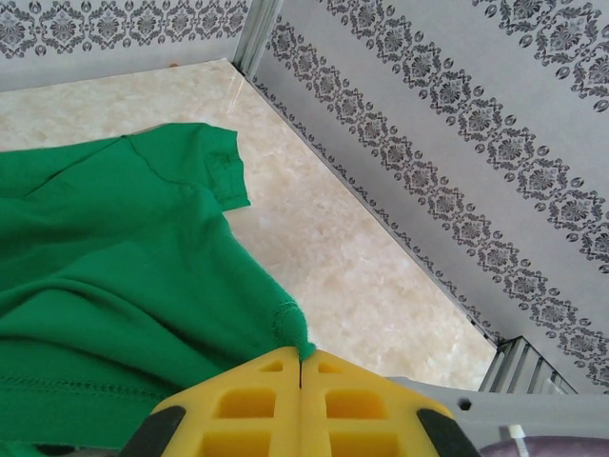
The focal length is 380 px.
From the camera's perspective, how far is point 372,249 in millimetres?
595

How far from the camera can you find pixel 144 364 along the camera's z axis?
15.9cm

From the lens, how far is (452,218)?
0.624 m

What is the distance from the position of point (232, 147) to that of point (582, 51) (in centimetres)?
46.1

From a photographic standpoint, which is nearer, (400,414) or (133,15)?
(400,414)

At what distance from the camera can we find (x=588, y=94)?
446mm

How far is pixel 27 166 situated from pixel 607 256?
2.416ft

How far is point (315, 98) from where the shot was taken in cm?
70.2

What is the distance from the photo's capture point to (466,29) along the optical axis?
49.9cm

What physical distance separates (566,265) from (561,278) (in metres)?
0.024

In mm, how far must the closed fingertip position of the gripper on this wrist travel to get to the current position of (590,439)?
121

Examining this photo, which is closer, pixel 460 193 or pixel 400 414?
pixel 400 414

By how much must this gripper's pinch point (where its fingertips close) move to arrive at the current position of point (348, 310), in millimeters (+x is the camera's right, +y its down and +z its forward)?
(68, 74, 417)

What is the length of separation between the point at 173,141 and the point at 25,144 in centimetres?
17.3

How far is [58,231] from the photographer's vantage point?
1.275 feet

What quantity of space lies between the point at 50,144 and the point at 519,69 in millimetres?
601

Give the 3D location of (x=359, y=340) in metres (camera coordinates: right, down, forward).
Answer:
(0.080, 0.143, 0.492)

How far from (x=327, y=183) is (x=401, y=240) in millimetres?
188

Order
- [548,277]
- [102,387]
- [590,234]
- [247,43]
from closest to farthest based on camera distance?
1. [102,387]
2. [590,234]
3. [548,277]
4. [247,43]

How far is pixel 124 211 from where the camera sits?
16.88 inches

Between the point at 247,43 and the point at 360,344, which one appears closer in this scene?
the point at 360,344

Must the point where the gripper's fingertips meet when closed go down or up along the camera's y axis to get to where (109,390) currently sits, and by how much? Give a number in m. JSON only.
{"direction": "down", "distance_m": 0.032}

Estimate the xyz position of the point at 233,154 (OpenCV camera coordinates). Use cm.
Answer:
(-9.7, -11.6, 56.3)

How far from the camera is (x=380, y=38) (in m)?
0.578

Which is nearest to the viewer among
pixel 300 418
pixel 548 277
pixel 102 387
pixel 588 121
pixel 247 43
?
pixel 300 418

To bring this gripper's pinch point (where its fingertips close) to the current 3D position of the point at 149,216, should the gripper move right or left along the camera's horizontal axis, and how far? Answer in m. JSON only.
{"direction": "left", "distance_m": 0.175}

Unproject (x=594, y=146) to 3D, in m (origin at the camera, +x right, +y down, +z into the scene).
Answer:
(0.370, -0.107, 0.462)
